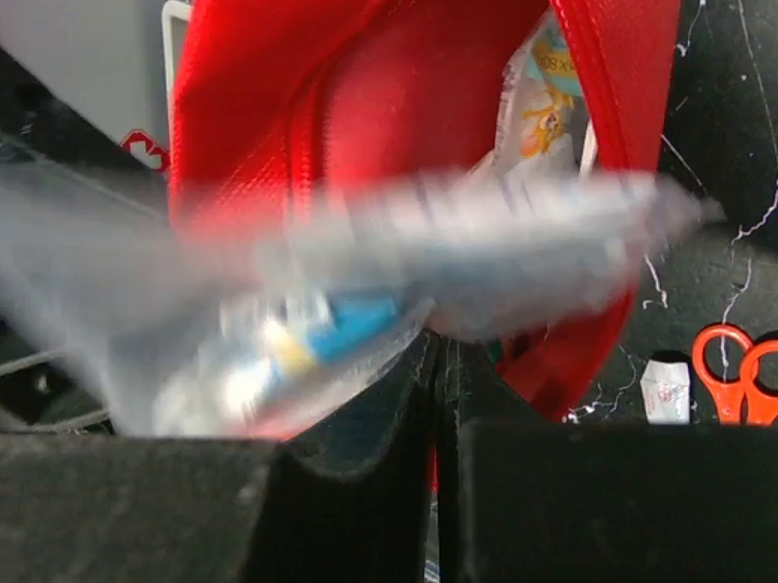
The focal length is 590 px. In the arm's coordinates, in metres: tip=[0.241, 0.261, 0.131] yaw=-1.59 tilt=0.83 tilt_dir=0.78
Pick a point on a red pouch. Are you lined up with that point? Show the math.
Red pouch: pixel (357, 30)
Going straight down, the gripper lands at: (623, 239)
Offset right in the image ≈ -0.001 m
Offset up in the image ≈ 0.072 m
Image right, in the arm's axes = (cos(yaw), sin(yaw)) = (cos(-1.59), sin(-1.59)) = (-0.019, -1.000)
Image up, in the arm's axes = (-sin(yaw), cos(yaw)) = (1.000, -0.019)
Move = offset right * image right + offset up * image up = -0.001 * (-0.019, -1.000) + 0.072 * (1.000, -0.019) = (0.072, 0.000) m
New position = tip + move = (0.241, 0.261) + (0.072, 0.000) = (0.313, 0.261) m
Distance to move = sqrt(0.072^2 + 0.000^2) = 0.072 m
Lined up (within 0.02 m)? 0.072 >= 0.02, so no
